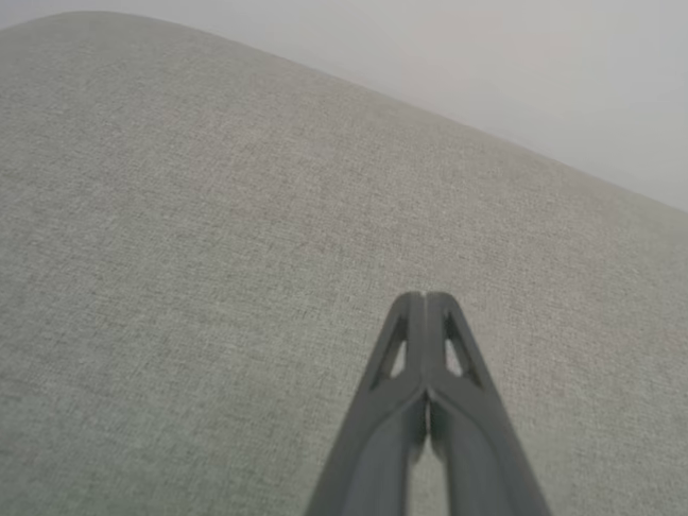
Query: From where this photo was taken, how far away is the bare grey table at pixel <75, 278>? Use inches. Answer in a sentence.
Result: The camera sees the bare grey table at pixel <75, 278> at a depth of 8.5 inches.
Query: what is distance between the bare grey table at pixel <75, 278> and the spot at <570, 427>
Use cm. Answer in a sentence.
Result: The distance of the bare grey table at pixel <75, 278> from the spot at <570, 427> is about 20.6 centimeters.
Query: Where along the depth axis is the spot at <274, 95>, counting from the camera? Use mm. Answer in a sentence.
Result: The spot at <274, 95> appears at a camera distance of 370 millimeters.
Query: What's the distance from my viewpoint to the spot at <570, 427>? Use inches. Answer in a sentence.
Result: The distance between the lens and the spot at <570, 427> is 8.3 inches.
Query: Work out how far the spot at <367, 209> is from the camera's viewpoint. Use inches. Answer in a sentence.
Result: From the viewpoint of this photo, the spot at <367, 209> is 11.2 inches away.
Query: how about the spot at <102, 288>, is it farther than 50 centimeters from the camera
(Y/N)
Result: N
